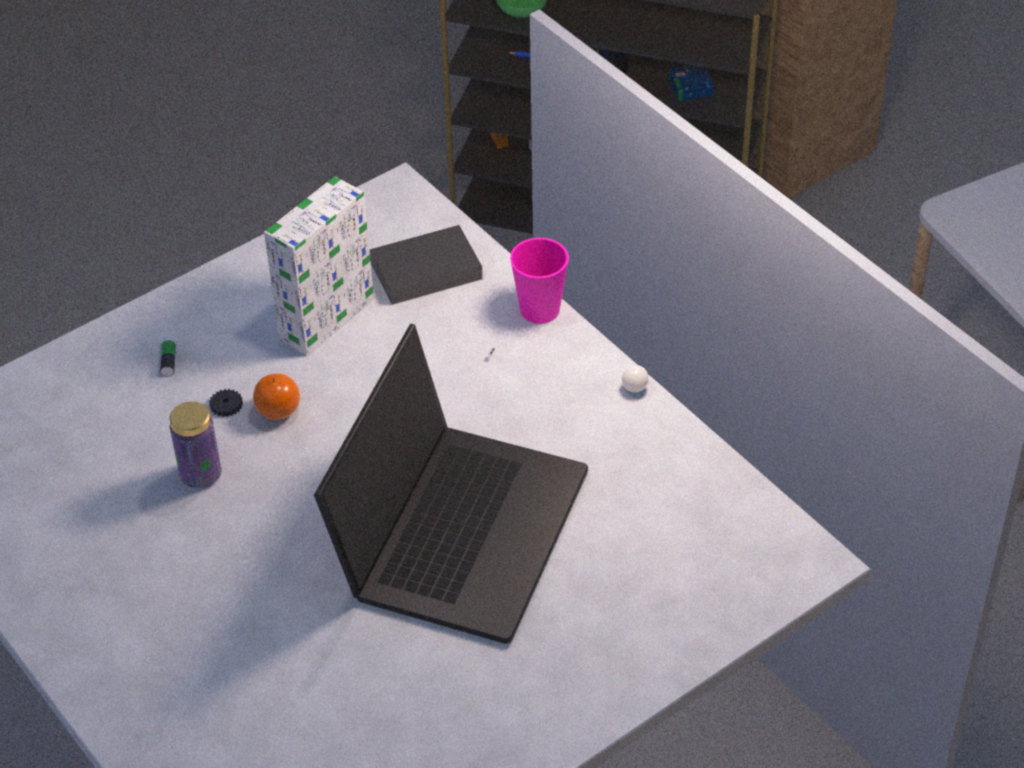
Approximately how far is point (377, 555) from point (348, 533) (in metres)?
0.100

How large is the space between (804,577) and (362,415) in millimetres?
635

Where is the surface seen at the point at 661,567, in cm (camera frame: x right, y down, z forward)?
(20.3, 24.9, 283.1)

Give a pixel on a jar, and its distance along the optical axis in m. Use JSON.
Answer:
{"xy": [195, 444], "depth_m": 2.872}

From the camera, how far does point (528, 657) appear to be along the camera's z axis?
2.733m

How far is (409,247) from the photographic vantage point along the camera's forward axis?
3235 millimetres

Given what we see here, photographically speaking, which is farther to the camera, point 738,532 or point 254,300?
point 254,300

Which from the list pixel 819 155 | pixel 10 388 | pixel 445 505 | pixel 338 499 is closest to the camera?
pixel 338 499

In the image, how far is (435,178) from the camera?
4765 mm

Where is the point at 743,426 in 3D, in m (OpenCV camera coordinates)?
(0.386, 0.071, 3.477)

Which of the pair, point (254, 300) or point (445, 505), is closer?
point (445, 505)

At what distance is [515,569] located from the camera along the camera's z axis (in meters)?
2.818

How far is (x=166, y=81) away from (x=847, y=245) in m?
2.458

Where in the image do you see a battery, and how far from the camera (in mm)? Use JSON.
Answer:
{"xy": [168, 355], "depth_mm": 3096}

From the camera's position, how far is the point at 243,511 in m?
2.913

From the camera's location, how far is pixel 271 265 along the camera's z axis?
302.6 cm

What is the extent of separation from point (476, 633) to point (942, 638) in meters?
0.898

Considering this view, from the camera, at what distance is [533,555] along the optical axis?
2.834 metres

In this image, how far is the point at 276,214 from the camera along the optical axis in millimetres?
4691
